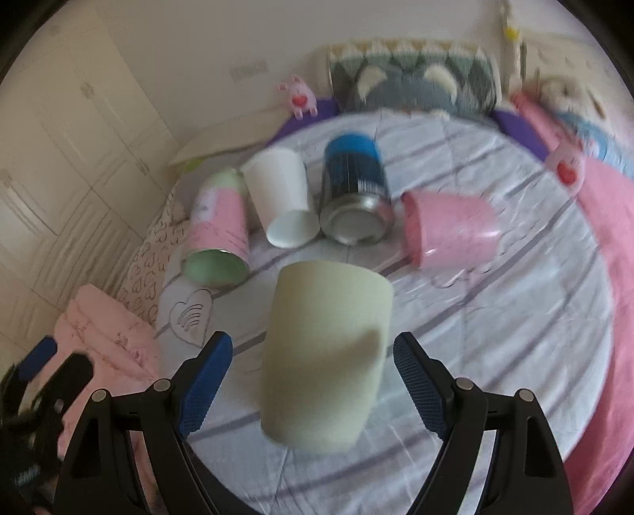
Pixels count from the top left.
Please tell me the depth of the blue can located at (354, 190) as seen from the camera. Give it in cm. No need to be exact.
18 cm
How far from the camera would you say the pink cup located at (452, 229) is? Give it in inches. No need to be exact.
6 in
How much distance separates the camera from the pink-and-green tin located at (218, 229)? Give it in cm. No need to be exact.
20 cm
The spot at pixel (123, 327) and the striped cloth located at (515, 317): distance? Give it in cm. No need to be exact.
93 cm
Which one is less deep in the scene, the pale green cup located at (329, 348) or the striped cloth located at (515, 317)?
the pale green cup
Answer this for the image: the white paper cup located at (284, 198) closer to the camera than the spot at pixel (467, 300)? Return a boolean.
false
